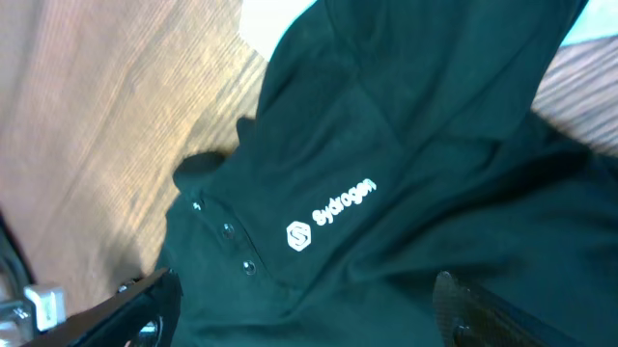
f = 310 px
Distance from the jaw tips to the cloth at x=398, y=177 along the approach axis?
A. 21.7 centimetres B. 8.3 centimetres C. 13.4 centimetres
C.
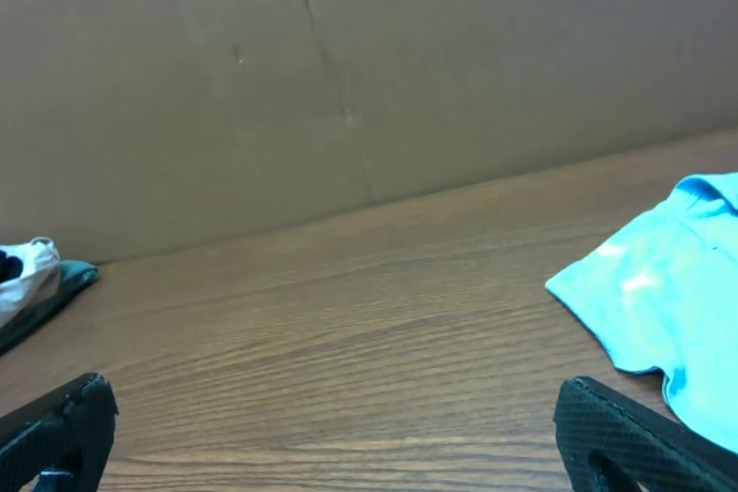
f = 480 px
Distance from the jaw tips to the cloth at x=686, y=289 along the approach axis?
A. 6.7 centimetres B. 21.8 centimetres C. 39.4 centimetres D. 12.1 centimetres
B.
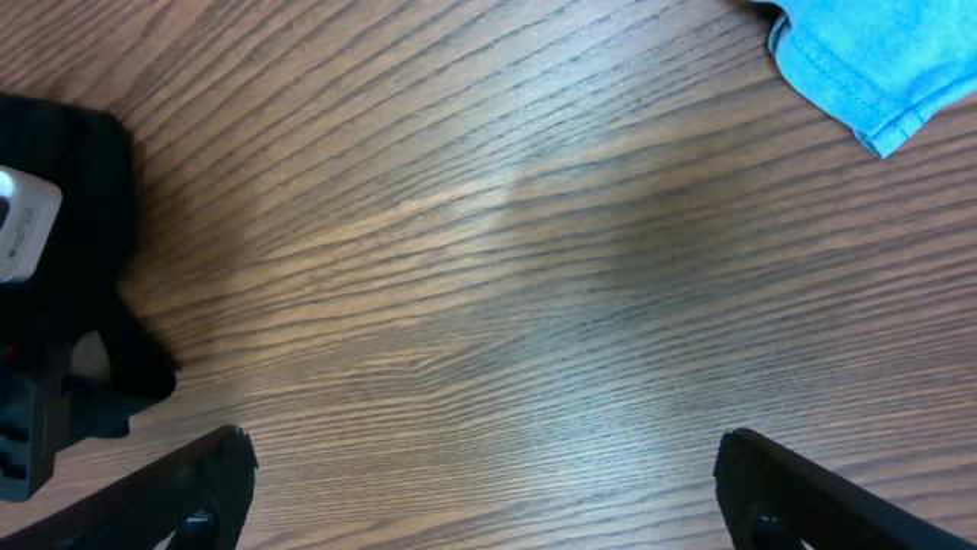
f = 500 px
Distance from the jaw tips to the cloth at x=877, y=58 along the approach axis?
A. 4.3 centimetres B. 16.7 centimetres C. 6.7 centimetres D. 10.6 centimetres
D.
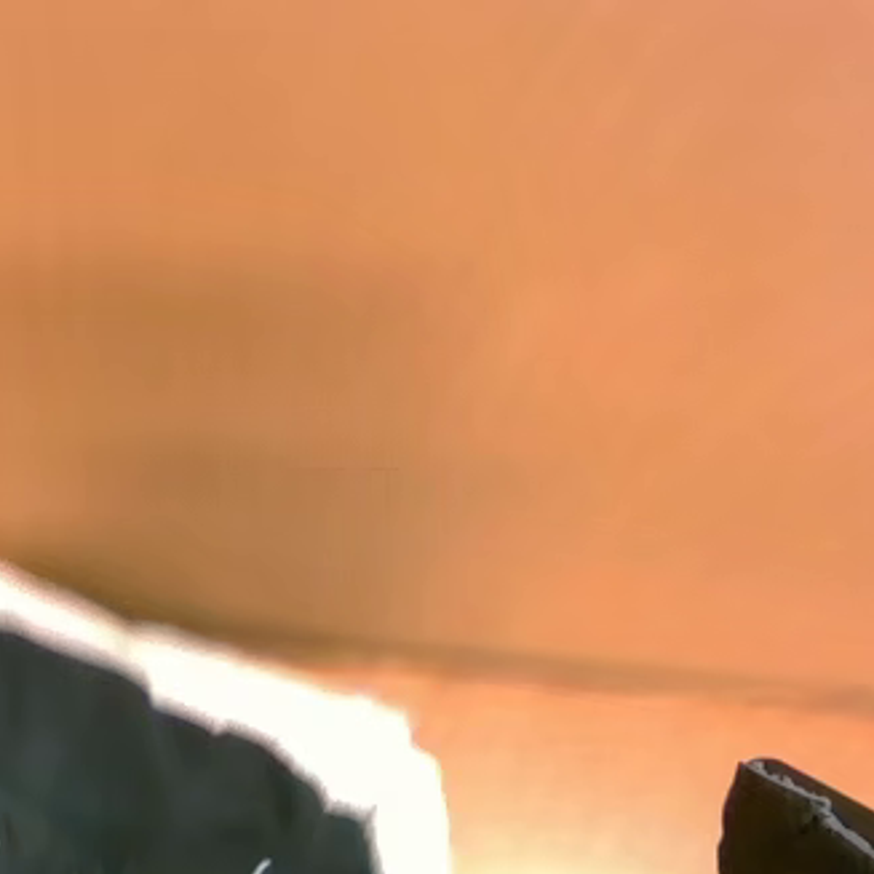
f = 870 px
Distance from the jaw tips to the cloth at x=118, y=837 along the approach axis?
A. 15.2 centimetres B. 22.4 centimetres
A.
